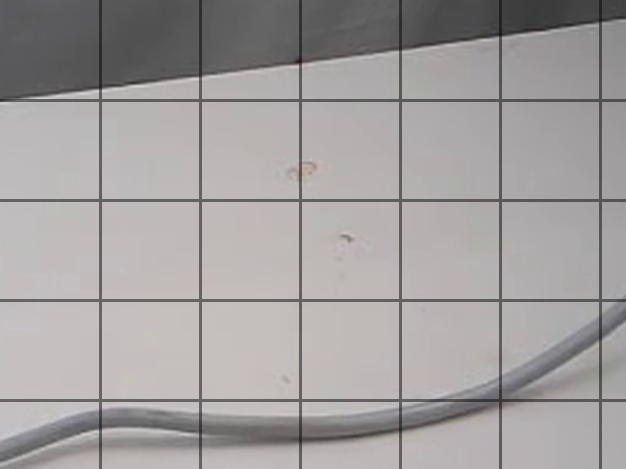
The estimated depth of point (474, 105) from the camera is 0.620 m.
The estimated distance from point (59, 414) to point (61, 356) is 0.036 m.
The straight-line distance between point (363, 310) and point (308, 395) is 0.055 m.
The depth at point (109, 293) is 0.498 m.
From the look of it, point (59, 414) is 0.431 m from the camera.
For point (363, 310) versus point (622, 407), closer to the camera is point (622, 407).
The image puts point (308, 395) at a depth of 0.428 m.
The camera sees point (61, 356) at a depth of 0.462 m.
